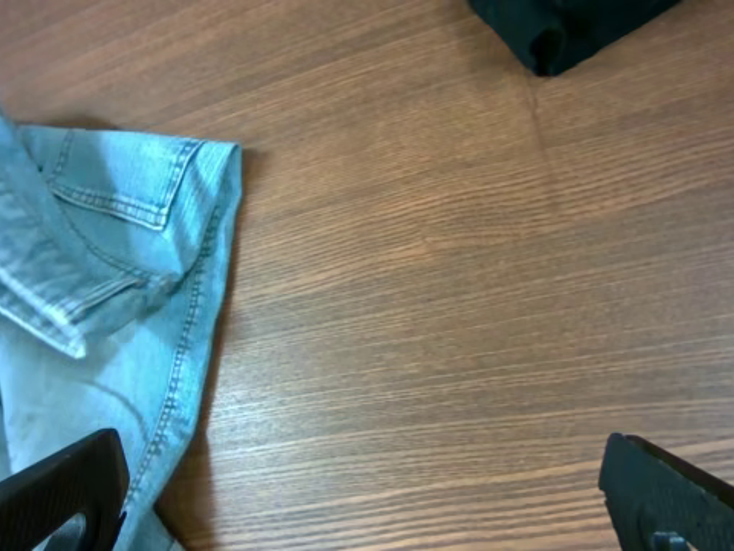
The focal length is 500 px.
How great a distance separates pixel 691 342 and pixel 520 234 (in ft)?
0.32

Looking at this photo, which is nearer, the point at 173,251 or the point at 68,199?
the point at 173,251

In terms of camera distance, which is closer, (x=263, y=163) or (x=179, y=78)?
(x=263, y=163)

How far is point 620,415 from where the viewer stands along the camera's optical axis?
24.1 centimetres

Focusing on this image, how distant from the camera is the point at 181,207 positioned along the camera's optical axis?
321 millimetres

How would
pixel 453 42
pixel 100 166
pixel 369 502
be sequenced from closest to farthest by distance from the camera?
pixel 369 502 < pixel 453 42 < pixel 100 166

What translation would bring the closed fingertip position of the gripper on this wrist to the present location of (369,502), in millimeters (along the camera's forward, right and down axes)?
(172, 0, 88)

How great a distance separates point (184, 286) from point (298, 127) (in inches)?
5.03

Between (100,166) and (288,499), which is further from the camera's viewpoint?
(100,166)

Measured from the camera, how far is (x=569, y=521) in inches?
9.37

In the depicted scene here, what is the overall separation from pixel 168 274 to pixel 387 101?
0.18 metres

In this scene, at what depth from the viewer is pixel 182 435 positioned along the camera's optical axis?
29.9 centimetres

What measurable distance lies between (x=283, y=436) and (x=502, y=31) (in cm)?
26.2

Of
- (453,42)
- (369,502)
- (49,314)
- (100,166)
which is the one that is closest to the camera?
(369,502)

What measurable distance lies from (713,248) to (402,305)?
0.16 metres

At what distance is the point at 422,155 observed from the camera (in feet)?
0.98

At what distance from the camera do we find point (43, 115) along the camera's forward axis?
40.0 cm

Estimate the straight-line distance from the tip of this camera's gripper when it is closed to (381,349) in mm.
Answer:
187

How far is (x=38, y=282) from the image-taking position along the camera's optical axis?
29.7 centimetres

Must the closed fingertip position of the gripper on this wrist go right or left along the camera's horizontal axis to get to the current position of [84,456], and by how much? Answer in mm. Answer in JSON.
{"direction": "left", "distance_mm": 47}

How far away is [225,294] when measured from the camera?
31.8 cm

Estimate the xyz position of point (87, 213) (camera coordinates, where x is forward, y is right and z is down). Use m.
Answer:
(0.342, -0.192, -0.043)

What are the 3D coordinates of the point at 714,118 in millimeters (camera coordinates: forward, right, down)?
(256, 184, -83)

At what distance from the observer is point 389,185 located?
301 mm

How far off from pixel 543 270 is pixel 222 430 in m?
0.21

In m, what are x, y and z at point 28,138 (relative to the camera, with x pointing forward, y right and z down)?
(0.371, -0.253, -0.102)

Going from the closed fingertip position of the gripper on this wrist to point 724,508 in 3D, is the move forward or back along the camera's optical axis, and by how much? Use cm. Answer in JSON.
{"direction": "back", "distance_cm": 3.0}
